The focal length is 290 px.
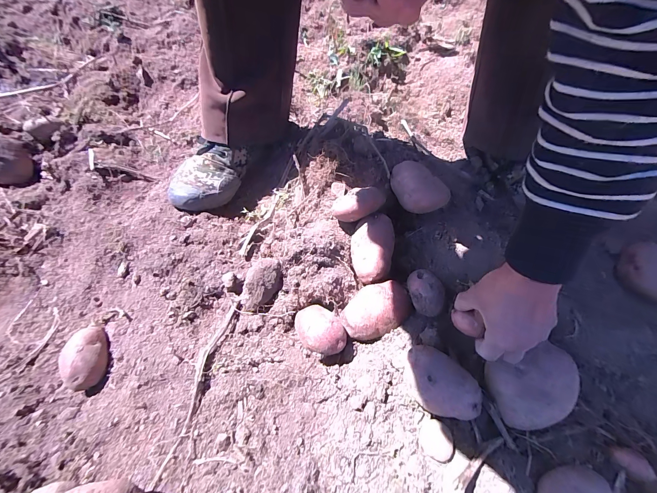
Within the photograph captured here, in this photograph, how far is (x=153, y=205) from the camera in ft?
1.416

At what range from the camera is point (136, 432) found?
310mm

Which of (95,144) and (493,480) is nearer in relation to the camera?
(493,480)

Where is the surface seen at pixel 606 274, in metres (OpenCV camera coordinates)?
(0.372, 0.037, 0.394)

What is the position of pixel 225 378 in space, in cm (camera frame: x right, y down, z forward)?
(-11.2, 14.4, 32.1)

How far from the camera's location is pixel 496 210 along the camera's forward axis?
45.2cm

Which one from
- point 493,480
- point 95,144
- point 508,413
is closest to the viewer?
point 493,480

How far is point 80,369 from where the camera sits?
1.078 feet

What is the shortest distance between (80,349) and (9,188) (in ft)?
1.311

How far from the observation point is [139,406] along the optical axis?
0.316 meters

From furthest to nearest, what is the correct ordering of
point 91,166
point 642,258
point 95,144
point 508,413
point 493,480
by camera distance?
point 95,144
point 91,166
point 642,258
point 508,413
point 493,480

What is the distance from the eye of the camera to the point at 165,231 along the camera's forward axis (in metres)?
0.403

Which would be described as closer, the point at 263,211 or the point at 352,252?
the point at 352,252

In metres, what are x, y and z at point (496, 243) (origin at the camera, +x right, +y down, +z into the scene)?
(0.234, -0.004, 0.410)

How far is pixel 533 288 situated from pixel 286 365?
0.860ft

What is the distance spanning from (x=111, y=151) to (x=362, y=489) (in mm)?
642

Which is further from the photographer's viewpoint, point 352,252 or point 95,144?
point 95,144

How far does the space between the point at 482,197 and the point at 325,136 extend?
0.276 metres

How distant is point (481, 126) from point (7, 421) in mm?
682

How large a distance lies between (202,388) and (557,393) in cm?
37.3

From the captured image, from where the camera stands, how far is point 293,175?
1.648ft

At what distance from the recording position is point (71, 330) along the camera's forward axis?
1.277 feet

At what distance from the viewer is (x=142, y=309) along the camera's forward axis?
37.7 cm
